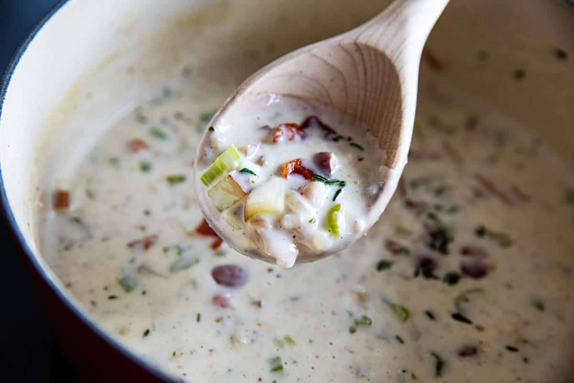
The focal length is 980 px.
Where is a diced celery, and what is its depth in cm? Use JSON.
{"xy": [220, 165], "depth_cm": 28.4}
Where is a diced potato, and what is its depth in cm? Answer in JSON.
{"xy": [266, 198], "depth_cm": 27.7}
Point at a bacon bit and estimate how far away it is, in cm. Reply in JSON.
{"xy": [319, 125], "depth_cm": 31.1}
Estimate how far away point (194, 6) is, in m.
0.367
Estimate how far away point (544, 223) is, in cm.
35.2
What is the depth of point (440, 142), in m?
0.374
